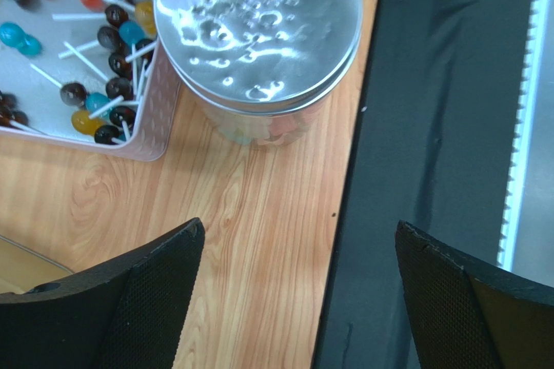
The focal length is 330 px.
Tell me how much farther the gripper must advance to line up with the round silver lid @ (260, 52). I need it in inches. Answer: 1.7 inches
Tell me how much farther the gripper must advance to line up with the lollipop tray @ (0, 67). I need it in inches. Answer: 4.5 inches
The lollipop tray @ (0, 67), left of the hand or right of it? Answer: left
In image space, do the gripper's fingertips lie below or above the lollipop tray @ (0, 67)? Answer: below
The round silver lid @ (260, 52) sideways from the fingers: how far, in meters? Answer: left by 0.015 meters
